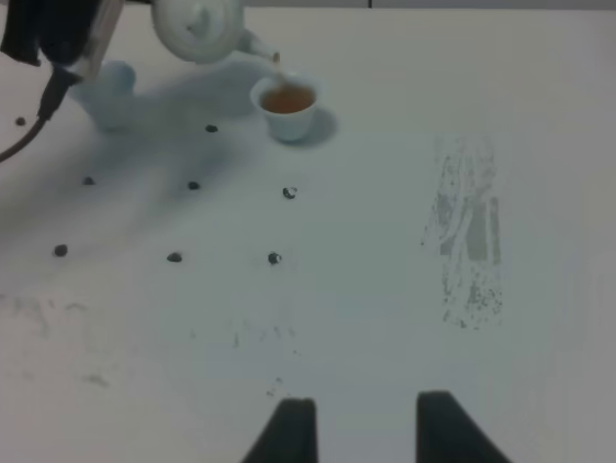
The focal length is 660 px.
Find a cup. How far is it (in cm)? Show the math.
Position in the image: (288, 128)
Endpoints: (284, 74), (284, 141)
Apparent size = 141 - 74 = 67 px
True size ≈ 5.5 cm
Depth = focal length × true size / apparent size = 660 × 5.5 / 67 = 54.2 cm
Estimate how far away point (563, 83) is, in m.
0.60
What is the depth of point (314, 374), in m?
0.42
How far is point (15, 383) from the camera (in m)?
0.43
